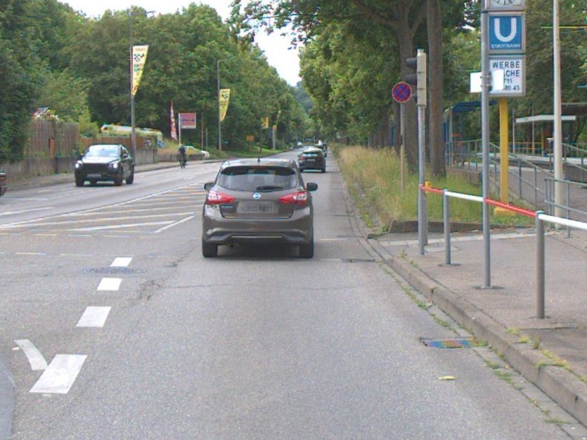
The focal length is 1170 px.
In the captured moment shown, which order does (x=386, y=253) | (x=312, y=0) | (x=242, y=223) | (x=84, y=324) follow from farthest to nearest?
(x=312, y=0) → (x=386, y=253) → (x=242, y=223) → (x=84, y=324)

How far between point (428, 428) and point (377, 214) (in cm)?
2118

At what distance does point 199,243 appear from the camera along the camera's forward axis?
21625 mm

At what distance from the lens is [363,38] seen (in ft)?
151

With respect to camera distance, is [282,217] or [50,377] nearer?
[50,377]

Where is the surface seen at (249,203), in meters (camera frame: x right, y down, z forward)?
(-0.66, -0.24, 17.40)

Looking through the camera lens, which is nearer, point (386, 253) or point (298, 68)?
point (386, 253)

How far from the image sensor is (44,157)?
61.9 metres

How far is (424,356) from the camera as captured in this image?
31.0 feet

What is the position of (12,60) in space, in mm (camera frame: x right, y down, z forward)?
(-11681, -6317, 48167)

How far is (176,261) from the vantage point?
58.9 ft

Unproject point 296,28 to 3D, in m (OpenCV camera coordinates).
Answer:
(0.11, -5.99, 38.08)

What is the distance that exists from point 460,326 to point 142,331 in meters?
3.04

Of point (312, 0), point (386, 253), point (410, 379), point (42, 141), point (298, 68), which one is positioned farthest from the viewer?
point (298, 68)

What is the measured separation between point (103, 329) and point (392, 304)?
359 cm

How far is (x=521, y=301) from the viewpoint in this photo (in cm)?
1184

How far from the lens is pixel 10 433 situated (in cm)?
670

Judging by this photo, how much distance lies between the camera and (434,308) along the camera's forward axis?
1258cm

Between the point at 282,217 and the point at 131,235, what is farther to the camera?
the point at 131,235

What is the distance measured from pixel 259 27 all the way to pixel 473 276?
24.4m

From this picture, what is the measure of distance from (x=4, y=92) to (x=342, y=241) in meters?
30.7

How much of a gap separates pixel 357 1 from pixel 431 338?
25756 mm

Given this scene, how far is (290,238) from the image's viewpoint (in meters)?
17.4
